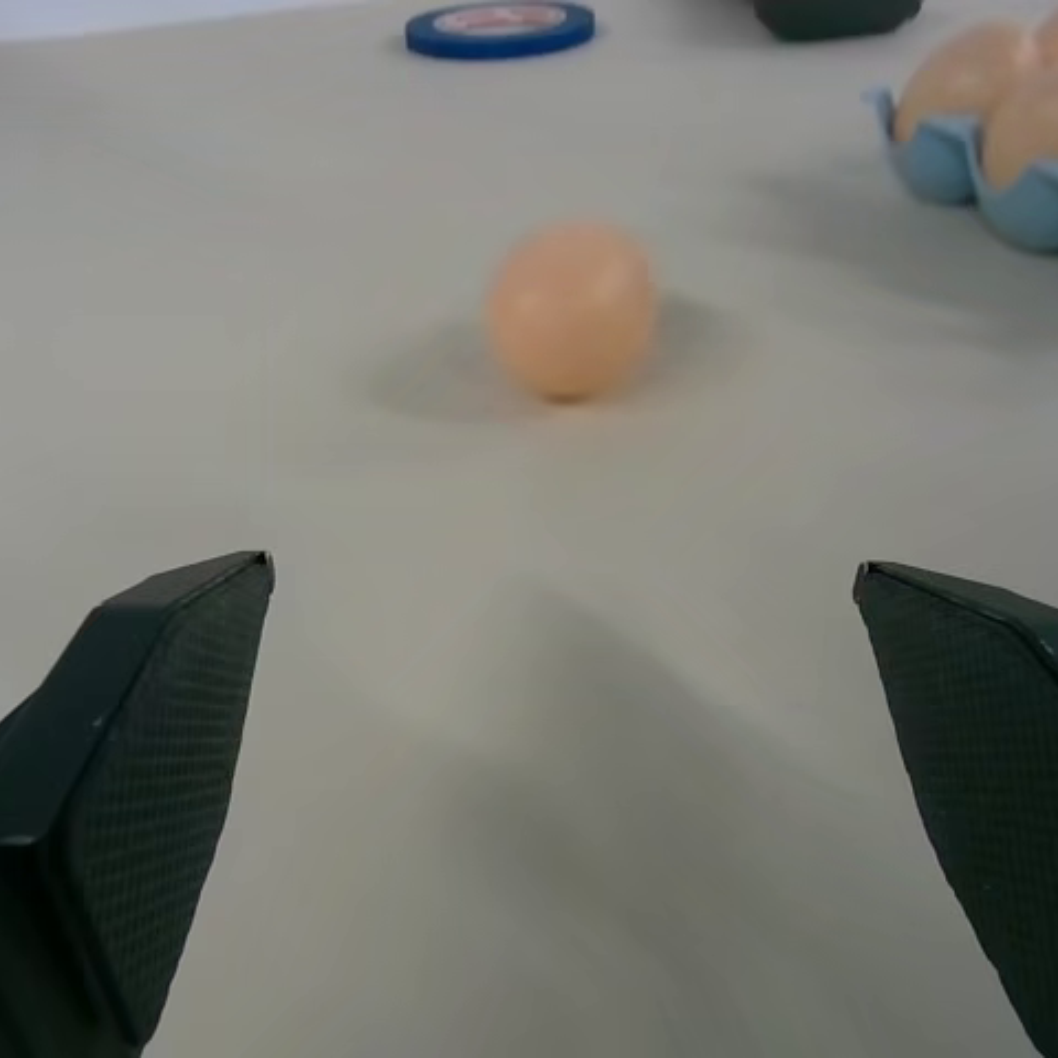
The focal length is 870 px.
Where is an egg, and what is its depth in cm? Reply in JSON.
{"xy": [571, 309], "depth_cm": 19.6}
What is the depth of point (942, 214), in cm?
29.2
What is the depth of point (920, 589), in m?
0.09
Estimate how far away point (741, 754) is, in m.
0.13
